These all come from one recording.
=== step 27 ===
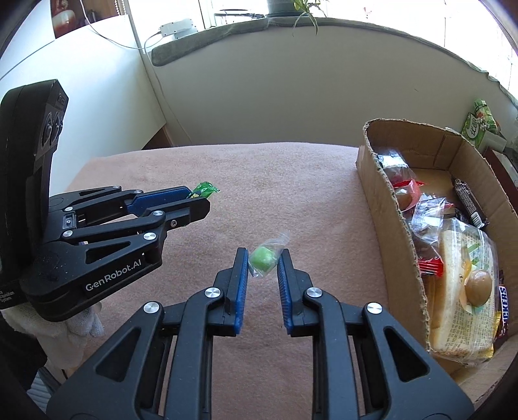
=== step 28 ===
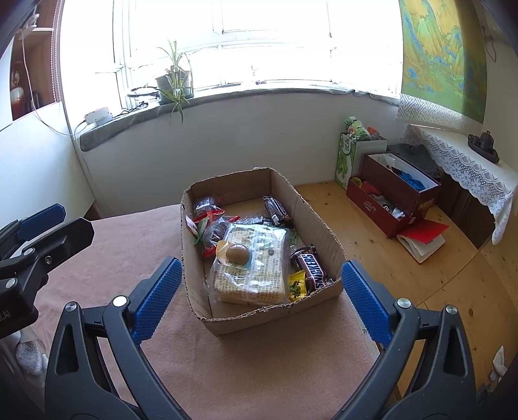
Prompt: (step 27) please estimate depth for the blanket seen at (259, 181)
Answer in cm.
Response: 22.2

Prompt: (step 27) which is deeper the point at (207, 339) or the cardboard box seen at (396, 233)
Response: cardboard box seen at (396, 233)

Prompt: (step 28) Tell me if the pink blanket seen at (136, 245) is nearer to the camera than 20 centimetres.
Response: No.

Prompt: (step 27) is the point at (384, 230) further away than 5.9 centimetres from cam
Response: Yes.

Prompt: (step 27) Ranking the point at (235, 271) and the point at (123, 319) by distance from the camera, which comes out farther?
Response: point at (123, 319)

